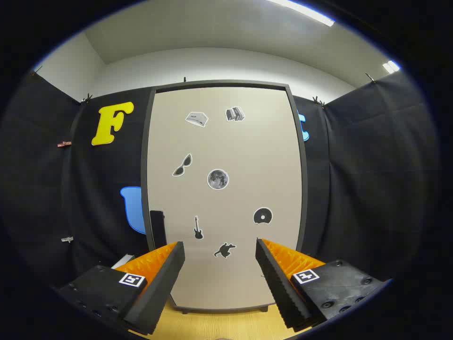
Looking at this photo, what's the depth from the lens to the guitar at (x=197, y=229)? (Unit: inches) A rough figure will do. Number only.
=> 12
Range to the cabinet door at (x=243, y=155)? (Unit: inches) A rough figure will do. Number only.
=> 13
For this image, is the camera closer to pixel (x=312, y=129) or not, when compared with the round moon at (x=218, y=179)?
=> no
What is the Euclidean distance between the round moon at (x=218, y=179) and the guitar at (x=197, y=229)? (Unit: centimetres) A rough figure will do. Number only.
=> 13
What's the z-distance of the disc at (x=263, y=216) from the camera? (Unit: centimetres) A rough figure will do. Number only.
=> 32
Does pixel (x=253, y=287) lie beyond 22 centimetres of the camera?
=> yes
